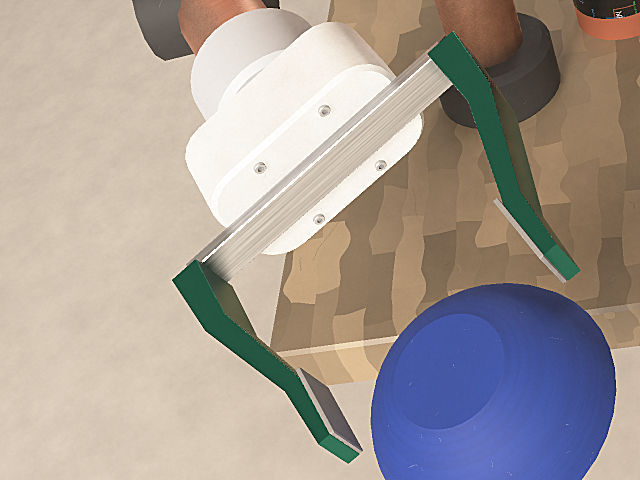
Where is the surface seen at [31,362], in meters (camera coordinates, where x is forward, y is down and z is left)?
(1.736, 0.163, 0.383)

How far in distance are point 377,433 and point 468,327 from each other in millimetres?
49

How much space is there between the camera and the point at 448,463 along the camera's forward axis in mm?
413

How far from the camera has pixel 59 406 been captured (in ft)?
5.441

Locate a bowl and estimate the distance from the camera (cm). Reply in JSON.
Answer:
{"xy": [494, 389], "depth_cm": 41.0}

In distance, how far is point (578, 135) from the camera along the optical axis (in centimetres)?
69.9

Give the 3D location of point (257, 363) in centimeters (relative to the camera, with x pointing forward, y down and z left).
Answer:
(48.0, 4.5, 2.3)

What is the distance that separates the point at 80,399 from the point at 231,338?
1203 mm

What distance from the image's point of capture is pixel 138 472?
5.036ft

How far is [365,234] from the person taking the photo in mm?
699

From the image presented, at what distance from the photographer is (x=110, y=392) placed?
1646mm

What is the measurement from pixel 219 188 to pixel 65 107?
5.573 feet

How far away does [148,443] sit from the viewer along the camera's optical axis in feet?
5.127

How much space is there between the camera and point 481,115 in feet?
1.560

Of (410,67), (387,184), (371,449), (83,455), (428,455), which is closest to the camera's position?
(428,455)

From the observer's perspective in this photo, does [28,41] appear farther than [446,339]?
Yes

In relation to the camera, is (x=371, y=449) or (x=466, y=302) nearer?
(x=466, y=302)

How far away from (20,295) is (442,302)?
4.834 ft
